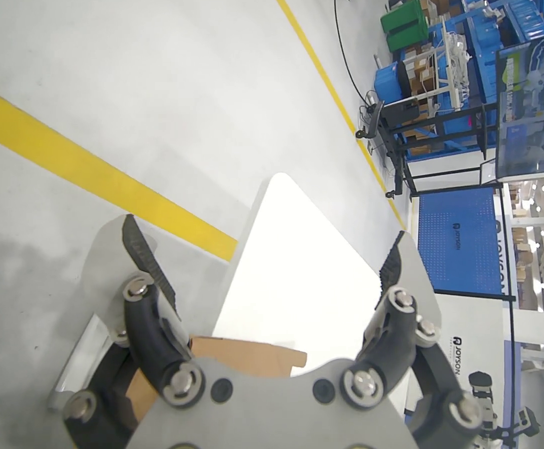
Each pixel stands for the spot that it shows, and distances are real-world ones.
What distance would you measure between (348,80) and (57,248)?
238.2cm

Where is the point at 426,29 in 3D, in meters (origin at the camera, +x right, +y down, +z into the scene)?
(2.210, -2.786, 3.148)

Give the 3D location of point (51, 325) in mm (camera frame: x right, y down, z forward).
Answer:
(-542, 247, 560)

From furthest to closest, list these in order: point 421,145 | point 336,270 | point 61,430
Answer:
point 421,145 > point 61,430 > point 336,270

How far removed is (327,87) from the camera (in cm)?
176.7

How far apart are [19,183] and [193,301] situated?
594mm

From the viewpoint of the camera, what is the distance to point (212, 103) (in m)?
0.972

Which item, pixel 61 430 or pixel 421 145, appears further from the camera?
pixel 421 145

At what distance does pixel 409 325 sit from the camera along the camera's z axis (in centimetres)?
7.6

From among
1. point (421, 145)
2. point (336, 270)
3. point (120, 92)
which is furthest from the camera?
point (421, 145)

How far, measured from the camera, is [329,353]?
0.386 m

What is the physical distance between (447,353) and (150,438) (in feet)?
12.011

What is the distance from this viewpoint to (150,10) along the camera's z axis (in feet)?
2.559

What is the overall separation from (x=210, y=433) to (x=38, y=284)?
2.460 feet

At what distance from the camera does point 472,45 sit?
8.784 ft

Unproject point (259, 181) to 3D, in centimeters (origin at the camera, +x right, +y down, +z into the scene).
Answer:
(-6.3, -21.0, 116.6)

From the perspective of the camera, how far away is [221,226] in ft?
3.238

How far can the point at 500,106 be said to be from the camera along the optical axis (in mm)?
1703

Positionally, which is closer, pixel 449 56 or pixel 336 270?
pixel 336 270

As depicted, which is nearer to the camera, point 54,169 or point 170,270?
point 54,169

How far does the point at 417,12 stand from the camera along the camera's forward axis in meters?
2.978

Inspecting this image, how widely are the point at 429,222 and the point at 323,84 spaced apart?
2867 mm

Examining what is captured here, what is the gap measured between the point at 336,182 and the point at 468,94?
70.70 inches
